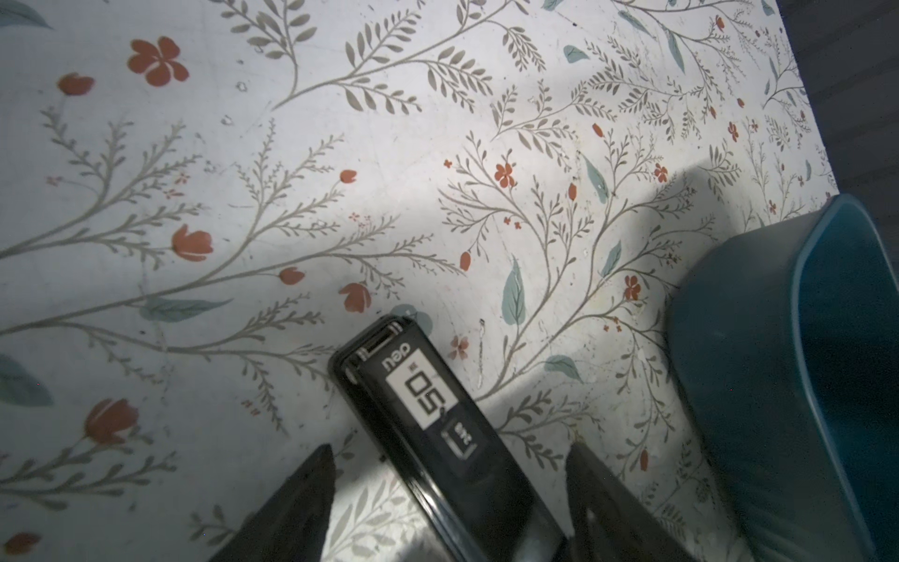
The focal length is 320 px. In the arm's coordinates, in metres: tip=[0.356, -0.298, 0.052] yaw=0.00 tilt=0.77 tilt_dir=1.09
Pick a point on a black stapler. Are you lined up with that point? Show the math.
Black stapler: at (423, 394)
Spot straight below the gripper: (440, 457)
Error right in the picture ≈ -0.005 m
Error up in the picture ≈ 0.018 m
Picture right, in the arm's axes = (cos(yaw), sin(yaw)) = (cos(0.00), sin(0.00)) = (1.000, 0.000)
Picture up, in the arm's axes = (-sin(yaw), cos(yaw)) = (0.000, 1.000)
Move = error right × picture right + error up × picture up = -0.005 × (1.000, 0.000) + 0.018 × (0.000, 1.000) = (-0.005, 0.018) m
Goal = tip + move = (0.356, -0.298) + (-0.005, 0.018) = (0.351, -0.280) m
Distance to move = √((-0.005)² + 0.018²) = 0.019 m
Lined up (within 0.02 m)? 0.019 < 0.02, so yes
